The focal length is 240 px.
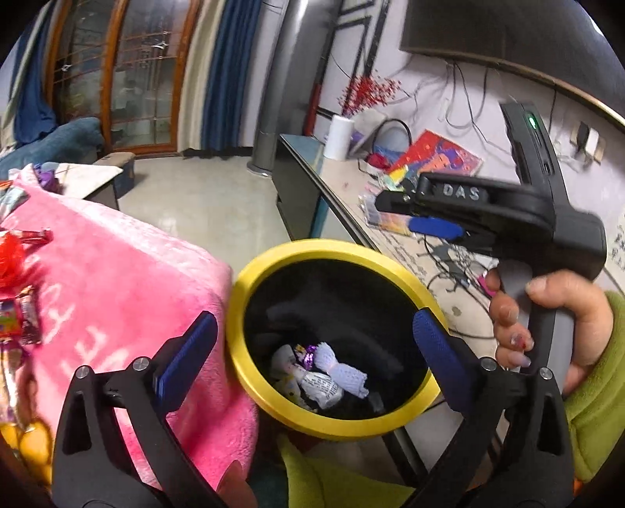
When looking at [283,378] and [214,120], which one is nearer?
[283,378]

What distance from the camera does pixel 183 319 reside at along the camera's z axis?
16.0cm

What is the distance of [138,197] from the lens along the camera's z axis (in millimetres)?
1239

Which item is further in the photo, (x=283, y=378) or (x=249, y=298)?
(x=283, y=378)

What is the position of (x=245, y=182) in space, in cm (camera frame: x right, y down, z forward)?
(-48.7, -48.0, 165.7)

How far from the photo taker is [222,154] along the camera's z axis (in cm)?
197.1

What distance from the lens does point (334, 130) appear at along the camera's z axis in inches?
37.52

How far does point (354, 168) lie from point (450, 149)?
16.37 inches

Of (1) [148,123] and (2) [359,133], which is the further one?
(1) [148,123]

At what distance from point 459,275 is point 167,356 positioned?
62.0cm

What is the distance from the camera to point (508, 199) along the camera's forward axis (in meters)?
0.094

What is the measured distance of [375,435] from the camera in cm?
15.8

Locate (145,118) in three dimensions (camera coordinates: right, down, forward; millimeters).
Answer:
(-1599, -1253, 1640)

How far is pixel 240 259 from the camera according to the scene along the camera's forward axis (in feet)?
3.442

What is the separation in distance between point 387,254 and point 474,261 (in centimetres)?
31.6

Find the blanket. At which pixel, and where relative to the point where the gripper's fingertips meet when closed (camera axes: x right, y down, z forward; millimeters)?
(117, 281), offset (-175, -5, 33)

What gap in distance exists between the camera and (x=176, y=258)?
0.667ft

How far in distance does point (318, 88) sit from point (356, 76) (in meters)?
0.523
